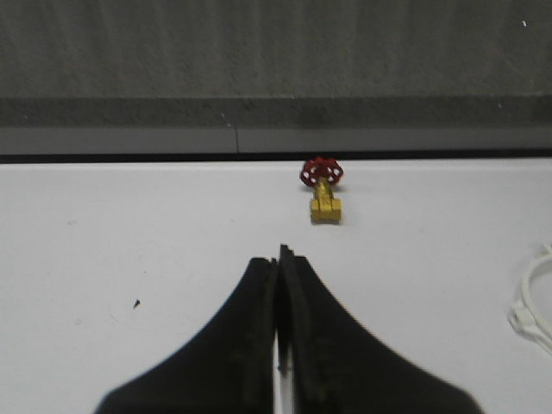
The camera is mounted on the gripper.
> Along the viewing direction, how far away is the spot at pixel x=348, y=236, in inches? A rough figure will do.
18
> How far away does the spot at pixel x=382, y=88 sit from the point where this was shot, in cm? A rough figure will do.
52
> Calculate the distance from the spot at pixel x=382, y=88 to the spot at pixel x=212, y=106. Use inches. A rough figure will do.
8
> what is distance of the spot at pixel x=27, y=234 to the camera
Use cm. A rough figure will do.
47
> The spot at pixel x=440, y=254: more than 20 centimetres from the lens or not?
yep
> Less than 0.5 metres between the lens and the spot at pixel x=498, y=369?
yep
